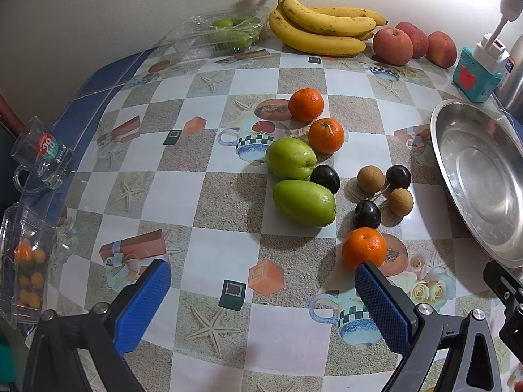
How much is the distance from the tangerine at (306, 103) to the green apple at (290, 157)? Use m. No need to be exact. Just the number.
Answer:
0.08
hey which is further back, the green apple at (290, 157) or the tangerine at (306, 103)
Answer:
tangerine
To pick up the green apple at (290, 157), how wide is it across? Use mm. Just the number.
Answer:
44
